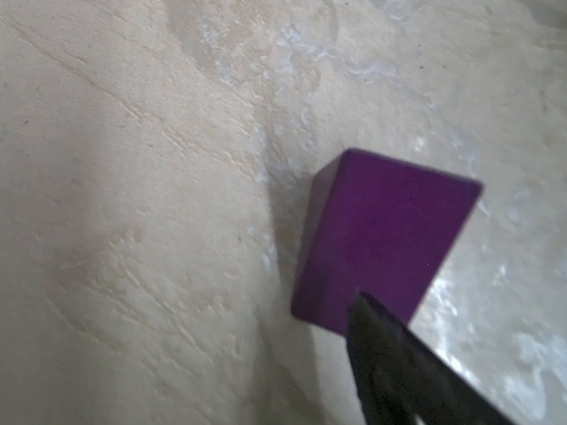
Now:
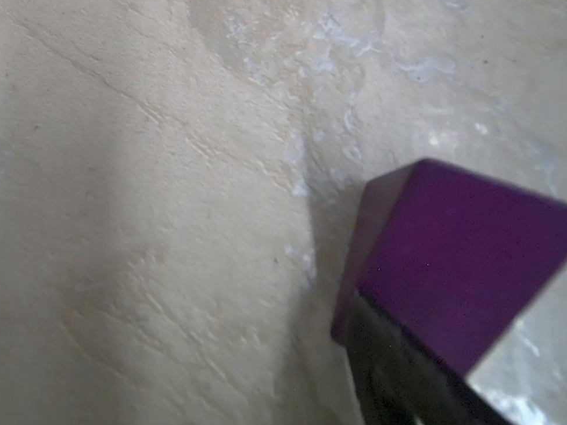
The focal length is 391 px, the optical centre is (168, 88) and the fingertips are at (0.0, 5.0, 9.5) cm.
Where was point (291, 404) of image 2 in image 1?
[251, 363]
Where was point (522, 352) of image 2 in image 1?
[443, 312]
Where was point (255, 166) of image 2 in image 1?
[223, 156]
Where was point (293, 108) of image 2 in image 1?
[258, 105]
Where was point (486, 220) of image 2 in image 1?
[403, 192]
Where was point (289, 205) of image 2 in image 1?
[252, 190]
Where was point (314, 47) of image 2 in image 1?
[277, 52]
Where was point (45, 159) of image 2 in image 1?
[34, 151]
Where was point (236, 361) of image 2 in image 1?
[203, 326]
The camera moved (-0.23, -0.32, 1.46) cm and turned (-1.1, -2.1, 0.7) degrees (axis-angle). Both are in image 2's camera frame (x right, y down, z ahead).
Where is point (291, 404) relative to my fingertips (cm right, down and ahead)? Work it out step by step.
Same point in image 1: (251, 363)
Lens distortion: small
Corrected for the turn = (251, 363) rotated by (1.1, 2.1, -0.7) degrees = (268, 353)
Parallax in y = 353 - 404 = -51 px
Pixels from centre = 353 - 88 = 265 px
Depth = (focal length · move down - pixels from centre · move ahead) / parallax = (391 · (-0.32) - 265 · 1.46) / (-51) = (-125.12 - 386.9) / (-51) = -512.02 / (-51) = 10.0 cm
Right of the camera ≈ 3.2 cm
Down from the camera ≈ 7.6 cm
Offset = (right, down, depth) - fingertips = (3.2, 7.6, 10.0) - (0.0, 5.0, 9.5) = (3.2, 2.6, 0.5) cm
Between the fingers? no
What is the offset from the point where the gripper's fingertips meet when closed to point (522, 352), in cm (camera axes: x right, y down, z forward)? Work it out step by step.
Same point in image 1: (443, 312)
Lens distortion: small
Corrected for the turn = (443, 312) rotated by (1.1, 2.1, -0.7) degrees = (465, 305)
Parallax in x = 465 - 522 = -57 px
Pixels from centre = 465 - 168 = 297 px
Depth = (focal length · move right - pixels from centre · move ahead) / parallax = (391 · (-0.23) - 297 · 1.46) / (-57) = (-89.93 - 433.62) / (-57) = -523.55 / (-57) = 9.2 cm
Right of the camera ≈ 8.4 cm
Down from the camera ≈ 5.8 cm
Offset = (right, down, depth) - fingertips = (8.4, 5.8, 9.2) - (0.0, 5.0, 9.5) = (8.4, 0.8, -0.3) cm
Between the fingers? no
